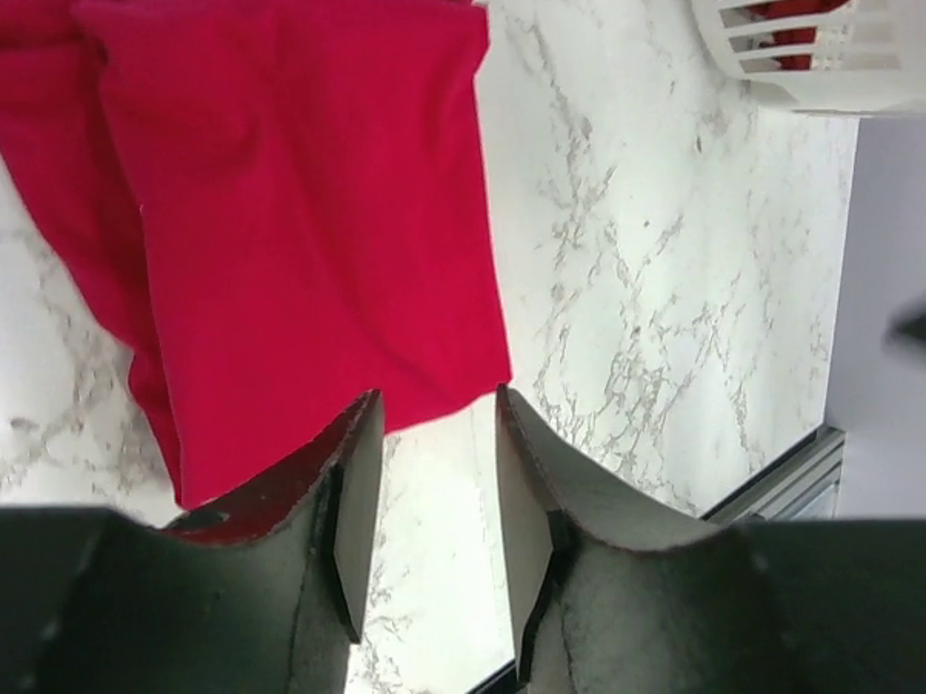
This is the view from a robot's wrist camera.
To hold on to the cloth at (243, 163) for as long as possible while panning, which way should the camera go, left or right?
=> left
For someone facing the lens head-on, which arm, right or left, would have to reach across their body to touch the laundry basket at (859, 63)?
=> right
